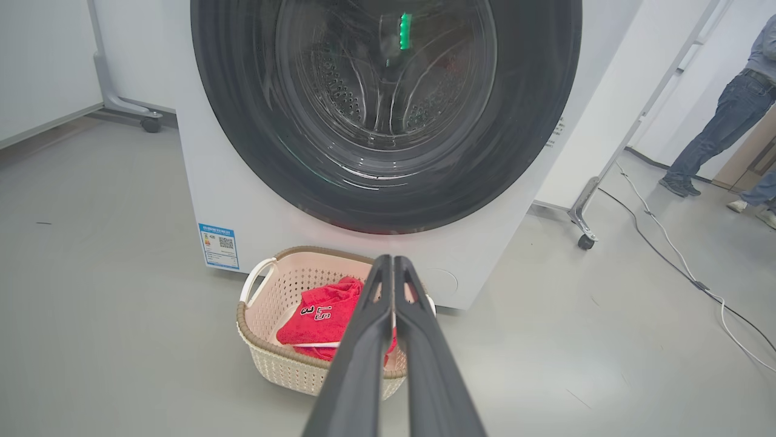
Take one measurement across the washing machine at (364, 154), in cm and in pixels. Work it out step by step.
Physical size: about 59.8 cm
Opposite edges: (183, 154), (556, 154)
Apparent size = 556 - 183 = 373 px
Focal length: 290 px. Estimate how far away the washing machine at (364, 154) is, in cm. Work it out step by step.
Depth = focal length * physical size / apparent size = 290 * 59.8 / 373 = 46.5 cm
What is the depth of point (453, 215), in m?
0.464
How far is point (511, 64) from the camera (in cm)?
37.2
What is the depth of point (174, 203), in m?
0.749
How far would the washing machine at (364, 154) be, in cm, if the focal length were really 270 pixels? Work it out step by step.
Depth = focal length * physical size / apparent size = 270 * 59.8 / 373 = 43.3 cm
